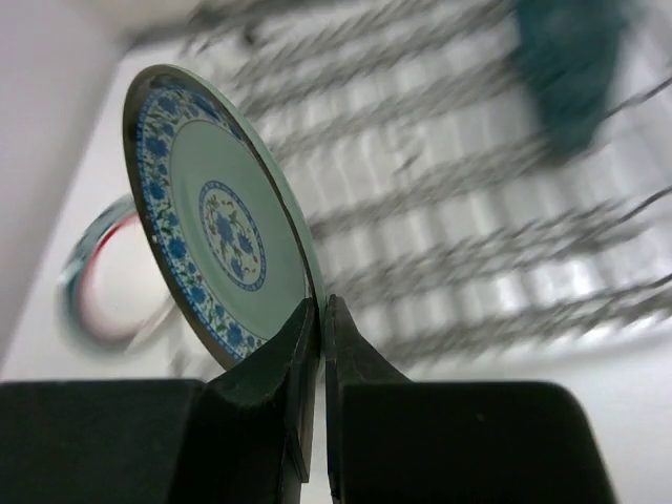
**Question:** what depth is pixel (414,311) at
Use centimetres. Format: JSON
**Answer:** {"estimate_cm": 36.4}

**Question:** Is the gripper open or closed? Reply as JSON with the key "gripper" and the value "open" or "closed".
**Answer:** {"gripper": "closed"}

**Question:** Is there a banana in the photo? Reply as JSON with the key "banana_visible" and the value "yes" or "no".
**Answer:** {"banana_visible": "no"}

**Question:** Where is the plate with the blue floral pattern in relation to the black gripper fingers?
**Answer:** held between the gripper fingers

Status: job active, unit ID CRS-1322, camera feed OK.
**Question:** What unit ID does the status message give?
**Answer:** CRS-1322

